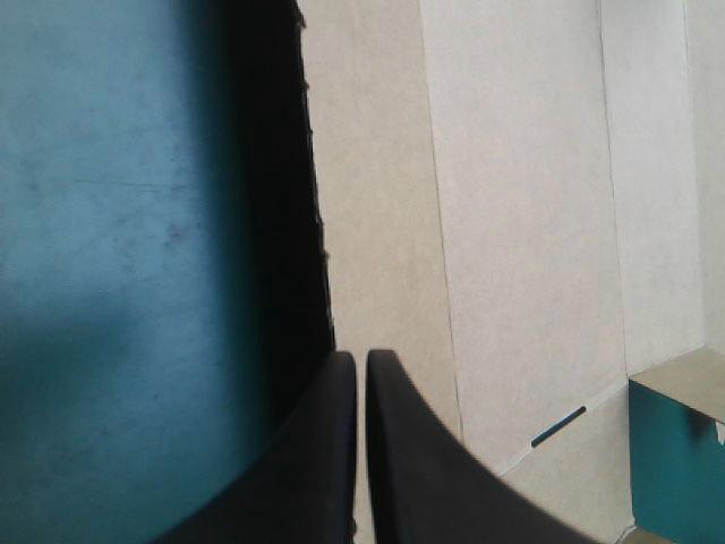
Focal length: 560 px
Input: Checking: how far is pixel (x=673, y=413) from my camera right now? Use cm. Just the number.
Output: 42.1
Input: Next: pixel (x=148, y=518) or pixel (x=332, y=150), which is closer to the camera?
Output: pixel (x=148, y=518)
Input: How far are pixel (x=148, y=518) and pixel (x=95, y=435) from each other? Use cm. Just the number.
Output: 3.2
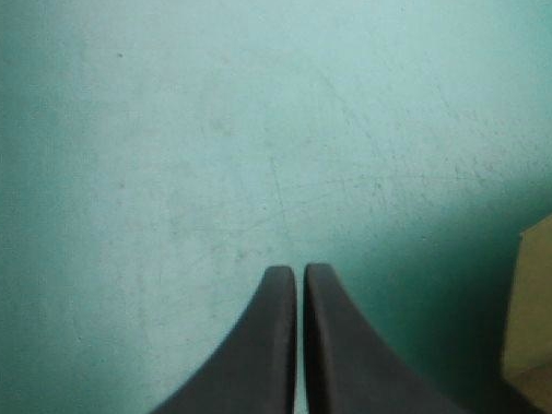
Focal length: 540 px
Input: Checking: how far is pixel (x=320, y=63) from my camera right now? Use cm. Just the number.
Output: 39.3
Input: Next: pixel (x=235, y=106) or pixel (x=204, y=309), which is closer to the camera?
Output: pixel (x=204, y=309)
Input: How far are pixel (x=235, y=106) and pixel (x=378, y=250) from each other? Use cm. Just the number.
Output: 13.5
